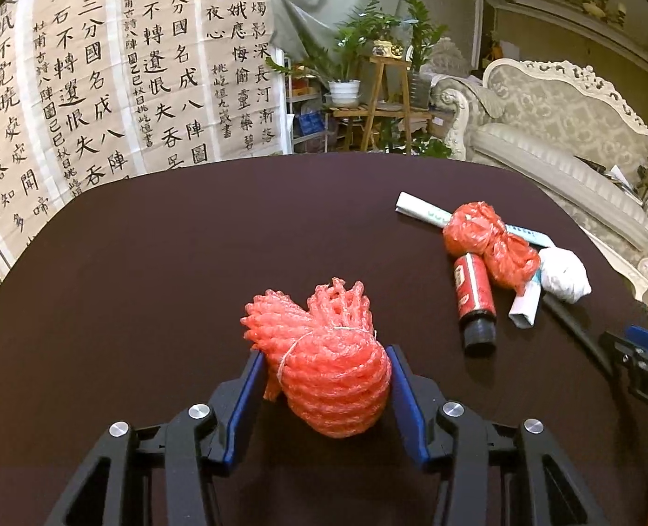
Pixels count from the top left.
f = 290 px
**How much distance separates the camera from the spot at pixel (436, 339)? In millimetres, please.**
~154 mm.

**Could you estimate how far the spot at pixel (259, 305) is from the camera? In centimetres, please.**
~12.5 cm.

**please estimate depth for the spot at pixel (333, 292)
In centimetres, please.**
~12.9 cm.

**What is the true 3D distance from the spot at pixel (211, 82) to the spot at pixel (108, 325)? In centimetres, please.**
~99.3 cm.

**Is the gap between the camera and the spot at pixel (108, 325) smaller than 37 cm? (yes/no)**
Yes.

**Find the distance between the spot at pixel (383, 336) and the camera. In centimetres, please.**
~15.7 cm.

